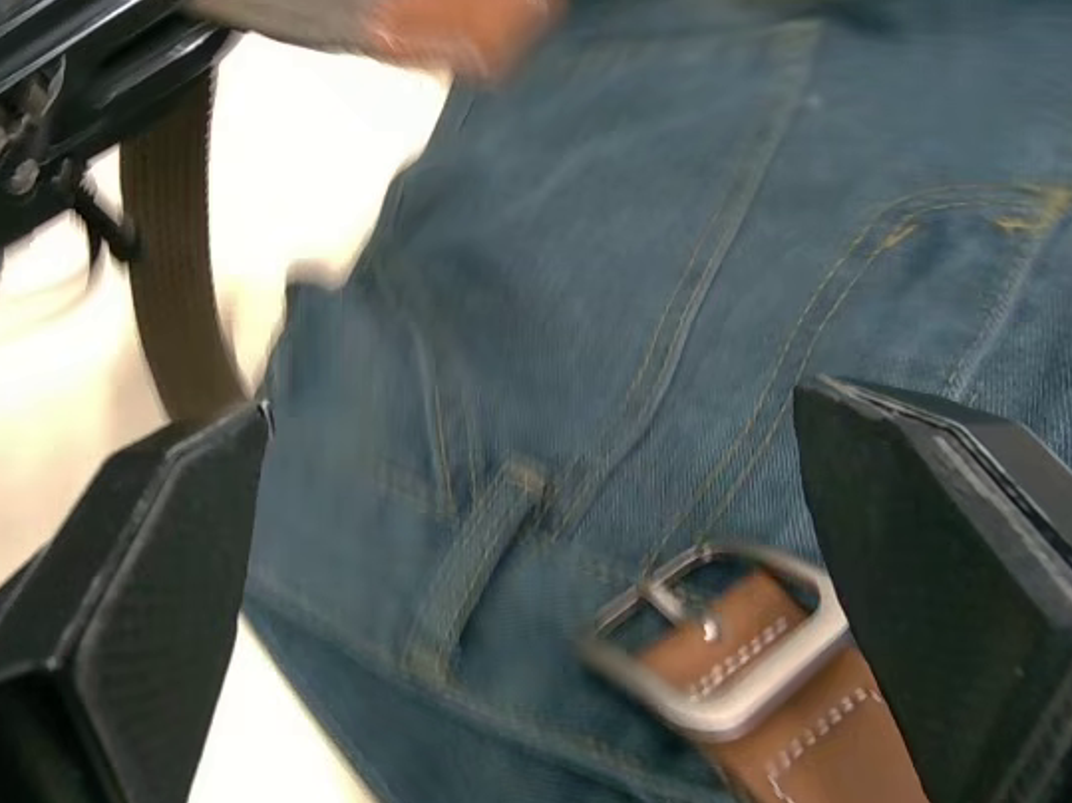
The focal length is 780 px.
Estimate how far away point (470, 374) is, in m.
0.236
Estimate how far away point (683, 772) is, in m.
0.147
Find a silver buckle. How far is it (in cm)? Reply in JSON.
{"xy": [722, 716], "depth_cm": 12.0}
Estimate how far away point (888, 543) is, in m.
0.079
